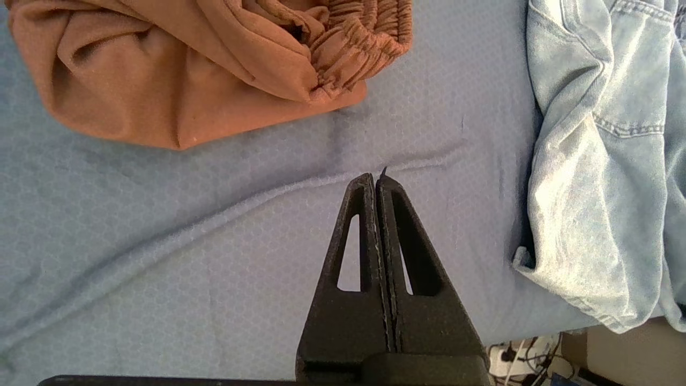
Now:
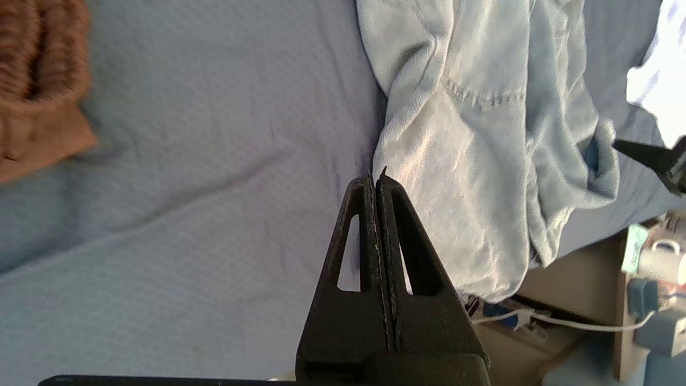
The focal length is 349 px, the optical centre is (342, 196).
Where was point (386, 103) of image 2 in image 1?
[542, 118]
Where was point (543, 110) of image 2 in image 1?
[676, 144]
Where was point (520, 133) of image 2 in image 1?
[659, 159]
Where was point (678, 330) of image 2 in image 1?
out of view
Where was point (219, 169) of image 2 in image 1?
[424, 143]
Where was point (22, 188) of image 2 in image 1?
[309, 126]
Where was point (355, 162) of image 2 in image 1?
[515, 162]
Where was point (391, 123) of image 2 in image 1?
[555, 129]
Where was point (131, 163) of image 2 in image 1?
[372, 124]
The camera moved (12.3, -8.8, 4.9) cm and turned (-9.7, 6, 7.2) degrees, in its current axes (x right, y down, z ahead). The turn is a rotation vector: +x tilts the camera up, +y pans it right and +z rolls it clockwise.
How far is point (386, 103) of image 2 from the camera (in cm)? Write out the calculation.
In image 1: (542, 118)
Lens distortion: small
With the camera's turn undone = (542, 118) rotated by (9.7, -6, -7.2) degrees = (491, 36)
Disparity in x = 491 − 386 = 105 px
Pixels from centre = 491 − 342 = 149 px
Depth = (focal length × move right − pixels from centre × move ahead) / disparity = (349 × 12.3 − 149 × 4.9) / 105 = (4292.7 − 730.1) / 105 = 3562.6 / 105 = 33.9 cm
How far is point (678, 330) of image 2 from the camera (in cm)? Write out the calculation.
In image 1: out of view, so can't triangulate
Estimated depth ≈ 89.6 cm
